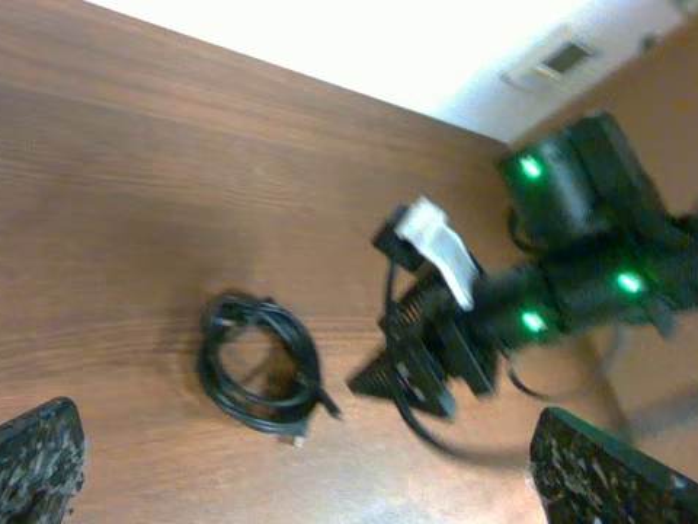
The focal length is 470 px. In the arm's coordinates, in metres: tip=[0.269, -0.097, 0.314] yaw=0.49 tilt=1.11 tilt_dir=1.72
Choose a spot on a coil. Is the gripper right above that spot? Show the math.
Coil: pixel (262, 382)
Where the gripper would land: (55, 511)
Offset right in the picture ≈ 0.157 m
Offset up in the picture ≈ 0.122 m
Picture right, in the arm's axes = (cos(yaw), sin(yaw)) = (cos(0.49), sin(0.49)) = (0.882, 0.471)
Picture up, in the arm's axes = (-sin(yaw), cos(yaw)) = (-0.471, 0.882)
Move = offset right · picture right + offset up · picture up = 0.157 · (0.882, 0.471) + 0.122 · (-0.471, 0.882) = (0.081, 0.182) m
Target = tip + move = (0.269, -0.097) + (0.081, 0.182) = (0.350, 0.085) m
Length of the move = √(0.081² + 0.182²) = 0.199 m
Lined up (within 0.02 m)? 0.199 ≥ 0.02, so no
